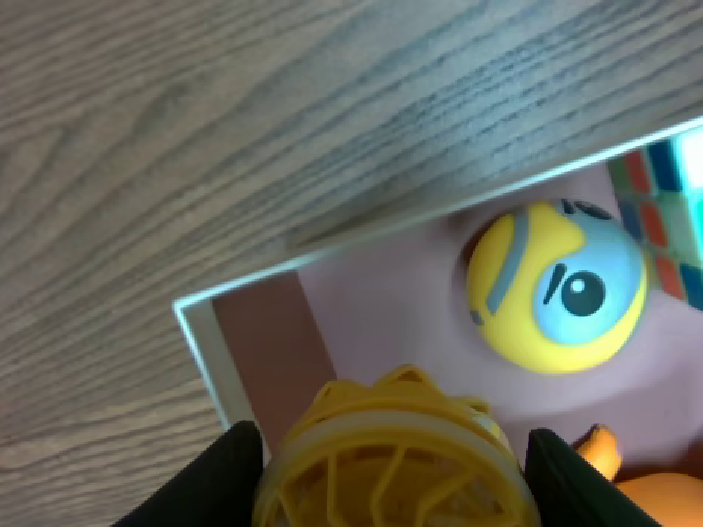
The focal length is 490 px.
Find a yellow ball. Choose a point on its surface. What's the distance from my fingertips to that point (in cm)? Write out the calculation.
Where the fingertips would meet: at (395, 447), depth ≈ 9.5 cm
Yellow ball: at (557, 272), depth ≈ 14.0 cm
Ahead = object depth - fingertip depth = 14.0 - 9.5 = 4.5 cm
Right of the fingertips ≈ 4.6 cm
Down from the fingertips ≈ -3.4 cm
Total distance = √(ahead² + right² + down²) = √(4.5² + 4.6² + (-3.4)²) = 7.3 cm
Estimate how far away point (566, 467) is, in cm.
7.7
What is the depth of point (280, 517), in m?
0.079
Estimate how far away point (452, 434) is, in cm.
8.0
